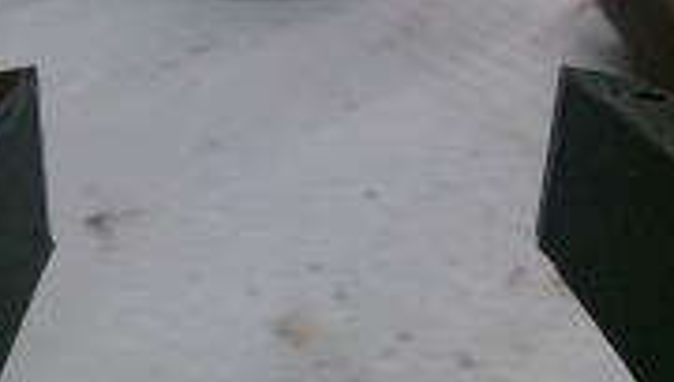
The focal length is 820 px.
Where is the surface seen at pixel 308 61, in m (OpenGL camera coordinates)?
(-0.009, 0.040, -0.253)

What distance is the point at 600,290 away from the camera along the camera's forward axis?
0.336ft

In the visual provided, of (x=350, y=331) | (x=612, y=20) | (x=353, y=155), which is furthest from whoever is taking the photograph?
(x=612, y=20)

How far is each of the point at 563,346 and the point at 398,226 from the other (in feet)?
0.153

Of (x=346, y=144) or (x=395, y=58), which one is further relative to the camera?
(x=395, y=58)

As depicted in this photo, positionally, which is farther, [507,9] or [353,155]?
[507,9]

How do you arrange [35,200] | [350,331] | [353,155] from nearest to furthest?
[35,200]
[350,331]
[353,155]

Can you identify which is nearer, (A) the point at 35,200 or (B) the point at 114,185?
(A) the point at 35,200

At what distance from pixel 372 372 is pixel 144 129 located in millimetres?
87

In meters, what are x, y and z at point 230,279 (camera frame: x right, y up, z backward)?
(-0.025, -0.020, -0.187)

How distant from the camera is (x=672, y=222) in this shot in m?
0.089

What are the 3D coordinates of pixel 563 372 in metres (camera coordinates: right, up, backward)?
(0.049, -0.040, -0.193)

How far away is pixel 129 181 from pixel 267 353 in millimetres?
57

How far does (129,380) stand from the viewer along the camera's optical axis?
16.4 cm

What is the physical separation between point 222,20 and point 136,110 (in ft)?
0.176

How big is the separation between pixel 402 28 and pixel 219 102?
8.1 centimetres

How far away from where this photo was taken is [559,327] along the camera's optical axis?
0.202 meters

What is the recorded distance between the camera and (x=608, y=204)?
0.329 feet

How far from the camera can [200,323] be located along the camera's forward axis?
17.7 centimetres

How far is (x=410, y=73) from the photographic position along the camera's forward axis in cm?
26.1

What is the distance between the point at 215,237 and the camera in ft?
0.638

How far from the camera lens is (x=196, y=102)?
22.6cm

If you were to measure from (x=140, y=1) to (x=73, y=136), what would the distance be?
68 millimetres
